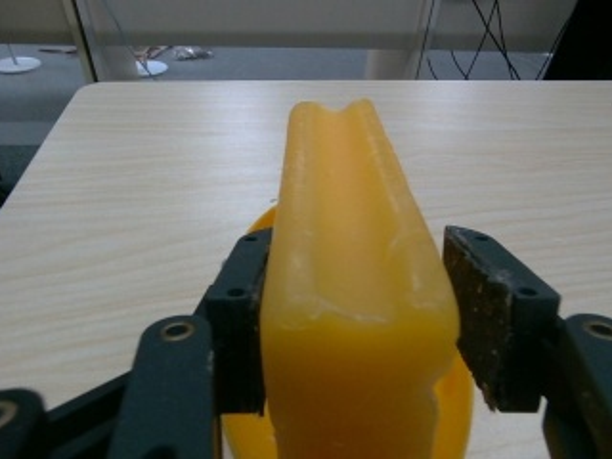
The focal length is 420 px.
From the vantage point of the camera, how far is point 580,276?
22.0 cm

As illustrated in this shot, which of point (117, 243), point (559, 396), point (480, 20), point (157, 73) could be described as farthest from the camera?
point (157, 73)

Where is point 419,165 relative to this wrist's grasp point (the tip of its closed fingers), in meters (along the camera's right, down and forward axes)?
(0.068, -0.055, 0.190)

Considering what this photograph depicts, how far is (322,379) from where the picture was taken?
0.063 metres

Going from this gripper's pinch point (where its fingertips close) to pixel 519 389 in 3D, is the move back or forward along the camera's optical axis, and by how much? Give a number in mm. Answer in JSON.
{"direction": "back", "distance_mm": 39}

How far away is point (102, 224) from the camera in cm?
23.5

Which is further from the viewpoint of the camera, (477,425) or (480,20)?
(480,20)

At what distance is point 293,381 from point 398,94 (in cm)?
38.6

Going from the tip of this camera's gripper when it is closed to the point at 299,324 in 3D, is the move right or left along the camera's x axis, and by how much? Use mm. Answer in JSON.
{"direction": "left", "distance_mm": 17}

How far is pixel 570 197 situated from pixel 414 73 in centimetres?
159.0

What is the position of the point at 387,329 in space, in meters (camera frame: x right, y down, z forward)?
(0.012, 0.015, 0.061)

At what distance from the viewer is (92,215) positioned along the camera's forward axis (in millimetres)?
242

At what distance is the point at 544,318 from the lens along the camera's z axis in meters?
0.069

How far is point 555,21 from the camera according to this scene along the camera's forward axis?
1513mm

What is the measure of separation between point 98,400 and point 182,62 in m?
2.321

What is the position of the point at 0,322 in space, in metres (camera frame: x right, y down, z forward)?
(-0.130, 0.040, 0.184)

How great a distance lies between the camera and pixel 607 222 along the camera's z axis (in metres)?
0.260

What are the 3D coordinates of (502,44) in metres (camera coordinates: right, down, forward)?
(0.763, -0.718, 1.565)

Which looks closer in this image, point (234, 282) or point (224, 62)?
point (234, 282)

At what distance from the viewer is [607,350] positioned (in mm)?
58

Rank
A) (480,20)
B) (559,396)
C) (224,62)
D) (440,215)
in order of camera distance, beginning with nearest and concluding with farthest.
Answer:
(559,396), (440,215), (480,20), (224,62)

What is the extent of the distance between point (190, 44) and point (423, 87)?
50.21 inches

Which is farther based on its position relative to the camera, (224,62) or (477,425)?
(224,62)

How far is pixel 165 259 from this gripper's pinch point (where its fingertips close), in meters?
0.136

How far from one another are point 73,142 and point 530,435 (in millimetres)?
324

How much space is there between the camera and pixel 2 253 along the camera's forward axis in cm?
21.5

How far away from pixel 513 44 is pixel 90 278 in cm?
180.8
